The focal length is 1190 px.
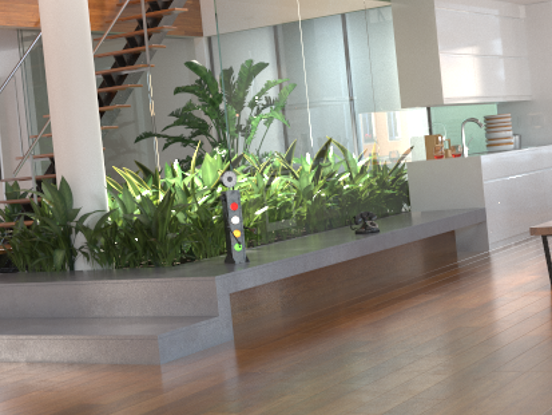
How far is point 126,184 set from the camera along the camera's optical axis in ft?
32.2

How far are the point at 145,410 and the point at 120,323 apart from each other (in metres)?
1.69

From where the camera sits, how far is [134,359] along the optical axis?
610 cm

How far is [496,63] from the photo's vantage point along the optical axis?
11628mm

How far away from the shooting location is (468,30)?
1103cm

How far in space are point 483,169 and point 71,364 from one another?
5.08m

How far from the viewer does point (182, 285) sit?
21.8 ft

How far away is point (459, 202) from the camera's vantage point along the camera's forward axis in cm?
1040

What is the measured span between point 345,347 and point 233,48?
284 centimetres

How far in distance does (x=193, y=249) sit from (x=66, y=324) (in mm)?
1463

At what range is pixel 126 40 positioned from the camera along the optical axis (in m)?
11.2

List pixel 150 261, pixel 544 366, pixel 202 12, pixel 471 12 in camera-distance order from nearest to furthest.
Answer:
pixel 544 366, pixel 150 261, pixel 471 12, pixel 202 12

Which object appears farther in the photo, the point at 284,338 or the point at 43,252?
the point at 43,252

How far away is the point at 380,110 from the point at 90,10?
9.00ft

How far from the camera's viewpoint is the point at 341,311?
7396 millimetres

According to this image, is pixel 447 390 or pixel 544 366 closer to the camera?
pixel 447 390

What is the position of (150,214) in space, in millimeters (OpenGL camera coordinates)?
(-827, -49, -7753)

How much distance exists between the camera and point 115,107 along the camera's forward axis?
9388 mm

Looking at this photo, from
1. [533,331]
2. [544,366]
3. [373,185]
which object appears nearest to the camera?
[544,366]

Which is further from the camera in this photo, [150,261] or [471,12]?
[471,12]

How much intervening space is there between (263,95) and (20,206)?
228 cm

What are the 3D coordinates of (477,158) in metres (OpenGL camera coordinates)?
(1.70, 0.42, -10.28)

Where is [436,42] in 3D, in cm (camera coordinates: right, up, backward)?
(137, 142, -1036)
